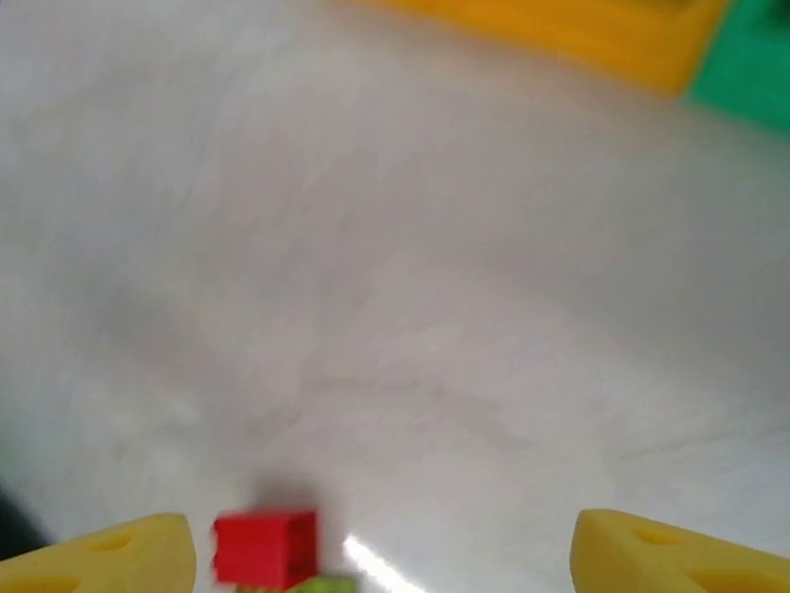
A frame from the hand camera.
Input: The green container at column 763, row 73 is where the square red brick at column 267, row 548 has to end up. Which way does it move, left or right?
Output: Right
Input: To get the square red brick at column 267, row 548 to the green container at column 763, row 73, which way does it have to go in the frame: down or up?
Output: Up
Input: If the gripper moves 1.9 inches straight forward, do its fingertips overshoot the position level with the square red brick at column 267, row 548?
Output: No
